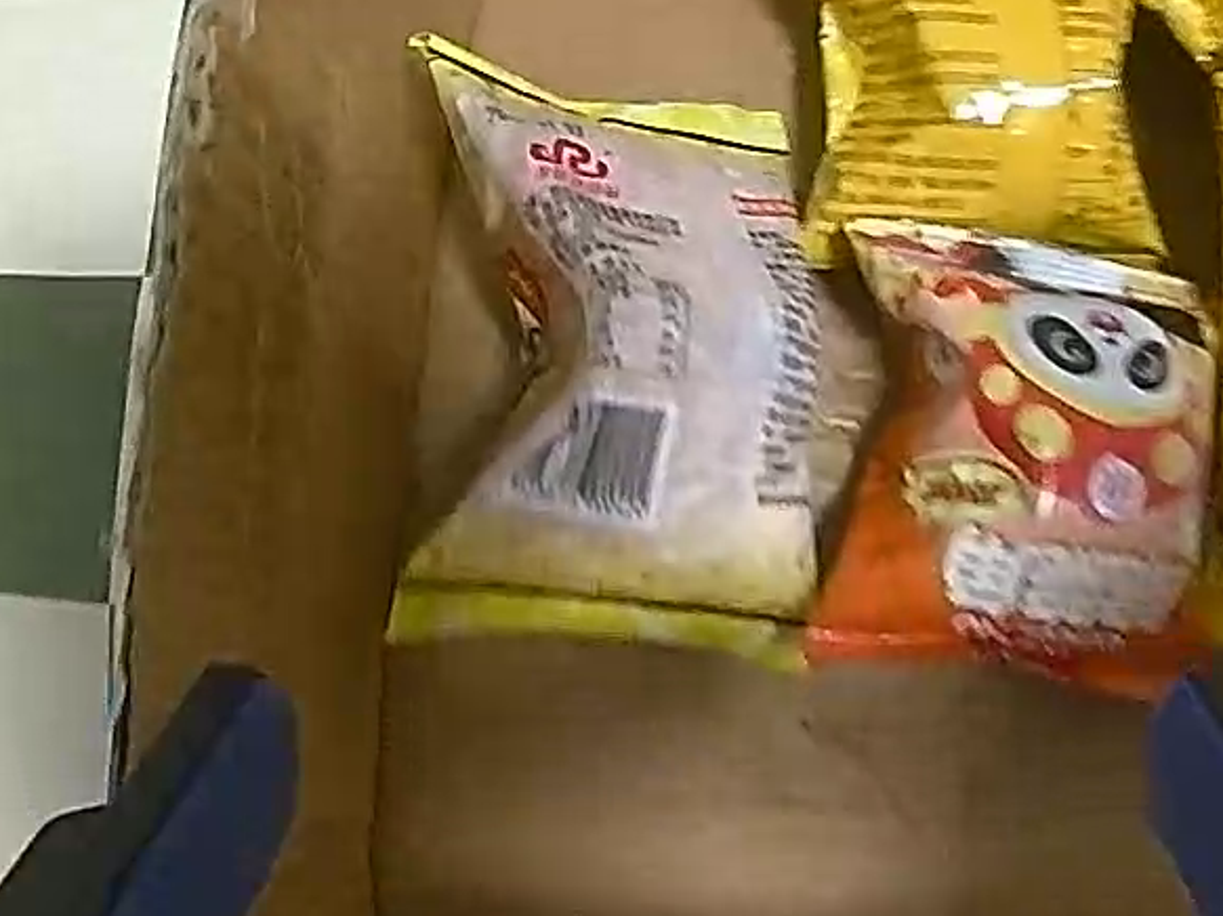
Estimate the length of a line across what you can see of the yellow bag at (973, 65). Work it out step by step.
True size: about 6.5 cm
Edges: (821, 72), (1126, 59)
Apparent size = sqrt((1126 - 821)^2 + (72 - 59)^2) = 305 px
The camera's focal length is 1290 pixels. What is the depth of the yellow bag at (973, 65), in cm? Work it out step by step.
Depth = focal length * true size / apparent size = 1290 * 6.5 / 305 = 27.5 cm
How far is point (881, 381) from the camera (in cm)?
27.2
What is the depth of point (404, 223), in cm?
25.7
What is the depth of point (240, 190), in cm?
19.0
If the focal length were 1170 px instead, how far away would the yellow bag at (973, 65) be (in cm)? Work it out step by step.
Depth = focal length * true size / apparent size = 1170 * 6.5 / 305 = 24.9 cm
